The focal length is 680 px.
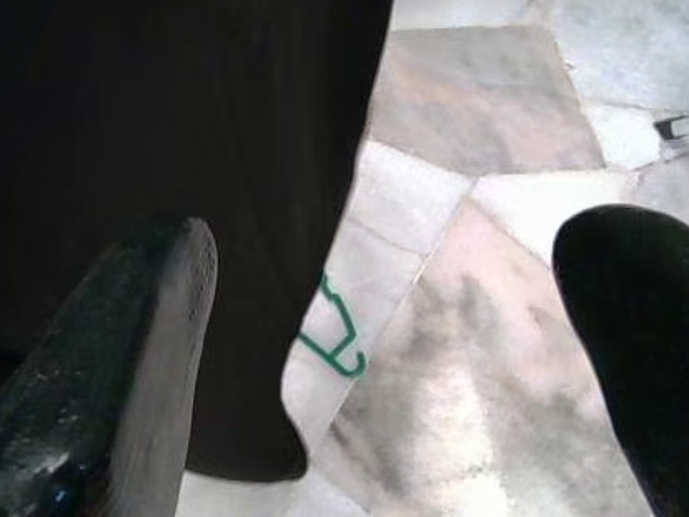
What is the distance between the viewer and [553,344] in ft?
2.250

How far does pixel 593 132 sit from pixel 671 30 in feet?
0.609

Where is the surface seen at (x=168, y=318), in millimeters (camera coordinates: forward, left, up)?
(70, 19, -6)

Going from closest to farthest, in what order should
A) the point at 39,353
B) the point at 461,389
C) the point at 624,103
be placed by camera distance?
the point at 39,353, the point at 461,389, the point at 624,103

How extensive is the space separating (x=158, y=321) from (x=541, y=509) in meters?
0.624

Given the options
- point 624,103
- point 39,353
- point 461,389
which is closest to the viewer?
point 39,353

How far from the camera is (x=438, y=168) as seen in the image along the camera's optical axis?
0.786 meters

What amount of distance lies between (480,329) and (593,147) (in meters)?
0.262

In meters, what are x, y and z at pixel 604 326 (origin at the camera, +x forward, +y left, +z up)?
(0.091, -0.034, -0.009)

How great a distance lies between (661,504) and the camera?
79 millimetres

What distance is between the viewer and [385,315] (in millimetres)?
709

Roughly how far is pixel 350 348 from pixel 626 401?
614 mm

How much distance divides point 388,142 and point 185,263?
0.744m

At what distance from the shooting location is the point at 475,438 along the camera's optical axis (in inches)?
25.53

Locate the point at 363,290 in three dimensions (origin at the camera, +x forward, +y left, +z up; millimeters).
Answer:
(723, -21, -34)

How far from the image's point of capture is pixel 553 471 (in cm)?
63.1

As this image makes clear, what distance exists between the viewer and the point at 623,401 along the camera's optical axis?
8.7cm

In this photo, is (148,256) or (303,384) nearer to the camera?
(148,256)

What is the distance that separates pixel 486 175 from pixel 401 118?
4.94 inches

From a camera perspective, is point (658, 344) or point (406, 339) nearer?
point (658, 344)

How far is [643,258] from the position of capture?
0.084m

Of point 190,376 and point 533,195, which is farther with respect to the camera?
point 533,195

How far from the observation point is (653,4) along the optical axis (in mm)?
874
